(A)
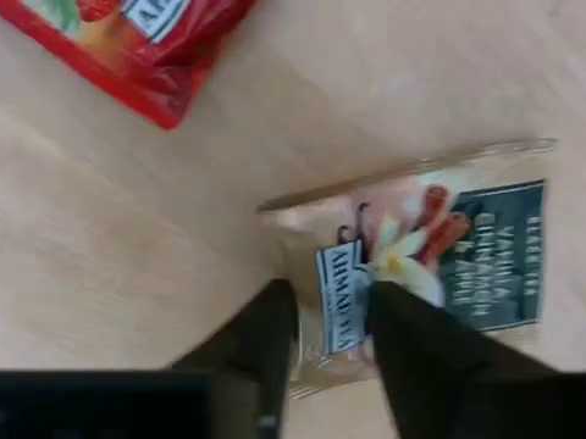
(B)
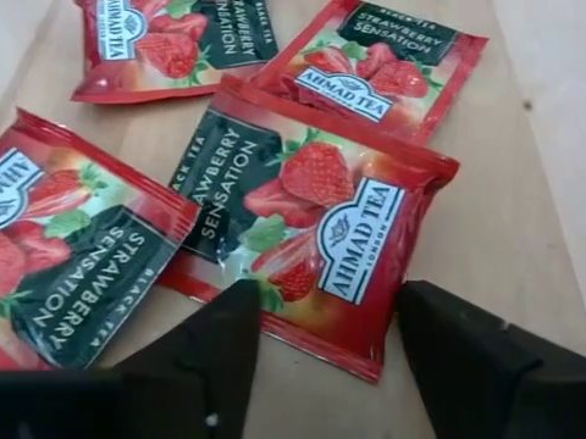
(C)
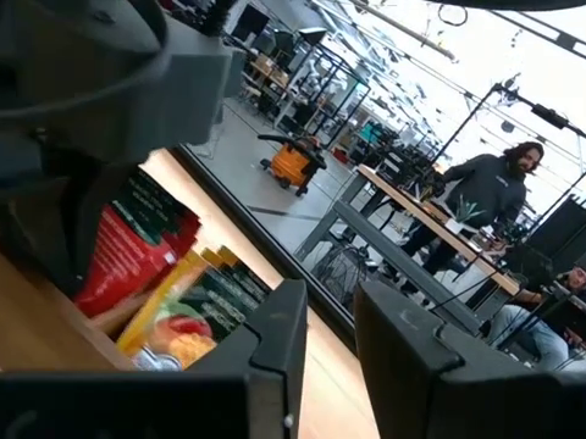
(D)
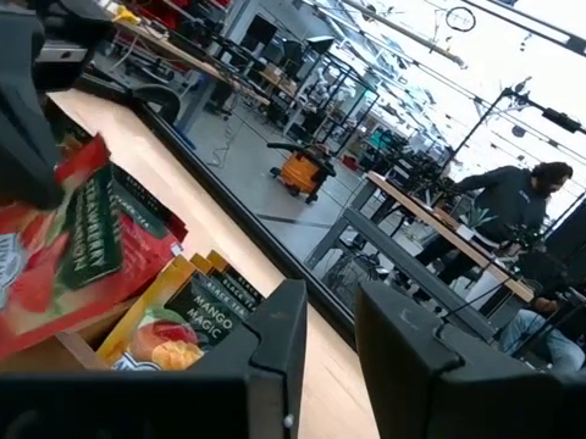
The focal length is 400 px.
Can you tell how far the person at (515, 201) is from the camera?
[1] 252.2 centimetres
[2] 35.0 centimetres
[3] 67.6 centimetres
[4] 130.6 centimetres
[1] 252.2 centimetres
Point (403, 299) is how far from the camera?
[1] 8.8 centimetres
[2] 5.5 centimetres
[1] 8.8 centimetres
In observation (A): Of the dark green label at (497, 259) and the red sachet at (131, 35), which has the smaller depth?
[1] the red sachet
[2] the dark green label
[1] the red sachet
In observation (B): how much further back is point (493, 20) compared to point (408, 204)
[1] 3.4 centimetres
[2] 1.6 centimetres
[1] 3.4 centimetres
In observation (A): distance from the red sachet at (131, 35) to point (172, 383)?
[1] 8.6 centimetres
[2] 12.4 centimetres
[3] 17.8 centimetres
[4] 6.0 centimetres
[4] 6.0 centimetres
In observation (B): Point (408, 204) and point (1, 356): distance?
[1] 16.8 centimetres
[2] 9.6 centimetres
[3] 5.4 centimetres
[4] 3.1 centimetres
[2] 9.6 centimetres
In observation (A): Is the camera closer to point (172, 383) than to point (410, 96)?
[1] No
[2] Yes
[2] Yes
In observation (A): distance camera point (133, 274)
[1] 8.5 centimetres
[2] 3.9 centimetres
[1] 8.5 centimetres
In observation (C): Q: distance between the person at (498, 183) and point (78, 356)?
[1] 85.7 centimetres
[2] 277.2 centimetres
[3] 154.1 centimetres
[2] 277.2 centimetres
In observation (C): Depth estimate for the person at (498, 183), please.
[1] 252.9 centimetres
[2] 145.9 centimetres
[1] 252.9 centimetres
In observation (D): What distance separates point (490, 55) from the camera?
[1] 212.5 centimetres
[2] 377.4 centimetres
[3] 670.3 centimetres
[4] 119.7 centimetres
[2] 377.4 centimetres
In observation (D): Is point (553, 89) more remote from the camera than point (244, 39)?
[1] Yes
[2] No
[2] No
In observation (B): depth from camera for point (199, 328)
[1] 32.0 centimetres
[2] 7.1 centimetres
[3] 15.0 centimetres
[2] 7.1 centimetres
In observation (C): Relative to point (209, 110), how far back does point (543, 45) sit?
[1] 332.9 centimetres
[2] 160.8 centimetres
[1] 332.9 centimetres
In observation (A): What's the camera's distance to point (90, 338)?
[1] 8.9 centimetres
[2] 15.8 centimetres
[1] 8.9 centimetres
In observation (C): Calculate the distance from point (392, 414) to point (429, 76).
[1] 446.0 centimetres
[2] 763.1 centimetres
[1] 446.0 centimetres
